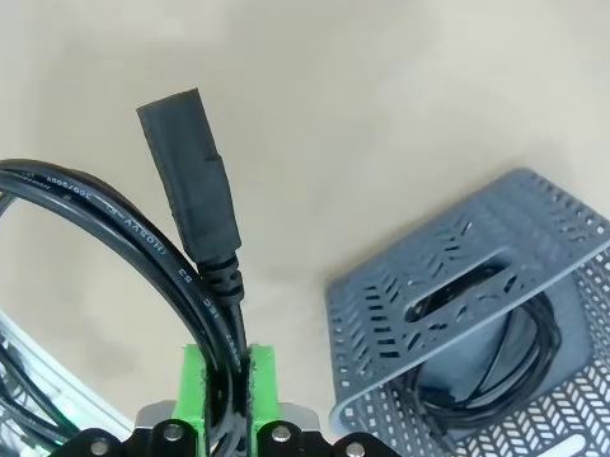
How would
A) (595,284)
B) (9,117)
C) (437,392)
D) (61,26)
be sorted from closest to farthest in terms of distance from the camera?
(61,26) < (9,117) < (595,284) < (437,392)

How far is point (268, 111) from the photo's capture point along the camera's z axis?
29.9 centimetres

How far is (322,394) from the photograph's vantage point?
0.425m

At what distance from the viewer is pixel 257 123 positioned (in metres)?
0.302

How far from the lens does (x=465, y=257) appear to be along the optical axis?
291 millimetres

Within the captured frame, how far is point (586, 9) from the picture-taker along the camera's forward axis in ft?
0.909

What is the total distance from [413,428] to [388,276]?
173 mm

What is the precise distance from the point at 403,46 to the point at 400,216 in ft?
0.415

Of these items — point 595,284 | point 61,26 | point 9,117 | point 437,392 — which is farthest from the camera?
point 437,392

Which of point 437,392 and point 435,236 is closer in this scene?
point 435,236

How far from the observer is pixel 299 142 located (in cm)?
31.2

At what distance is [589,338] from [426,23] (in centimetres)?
36.9

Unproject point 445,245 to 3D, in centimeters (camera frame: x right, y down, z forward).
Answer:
(9.8, 1.1, 31.5)

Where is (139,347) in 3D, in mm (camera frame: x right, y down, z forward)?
(-146, 103, 379)

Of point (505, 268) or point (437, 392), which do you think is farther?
point (437, 392)

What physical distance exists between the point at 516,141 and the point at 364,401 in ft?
0.749

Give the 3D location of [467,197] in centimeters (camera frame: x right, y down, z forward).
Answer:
(12.5, -2.5, 34.3)

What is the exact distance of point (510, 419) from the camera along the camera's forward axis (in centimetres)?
46.1

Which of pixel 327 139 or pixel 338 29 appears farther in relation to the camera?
pixel 327 139

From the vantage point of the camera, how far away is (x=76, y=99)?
0.279 m

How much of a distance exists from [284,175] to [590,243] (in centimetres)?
20.4

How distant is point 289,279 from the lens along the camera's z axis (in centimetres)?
36.2

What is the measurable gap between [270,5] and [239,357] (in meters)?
0.224
